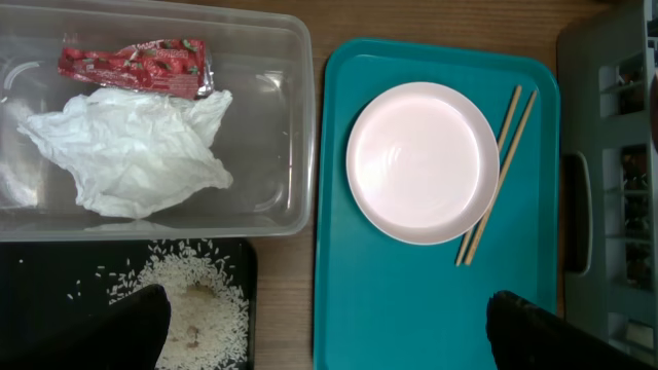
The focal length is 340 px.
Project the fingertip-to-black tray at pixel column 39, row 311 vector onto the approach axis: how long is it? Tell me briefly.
Roughly 17.2 centimeters.
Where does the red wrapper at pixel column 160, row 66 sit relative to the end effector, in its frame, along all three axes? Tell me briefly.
It needs 16.3 centimeters left, 3.5 centimeters up and 26.7 centimeters forward.
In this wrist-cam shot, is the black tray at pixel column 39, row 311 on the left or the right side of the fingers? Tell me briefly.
Left, as far as I can tell.
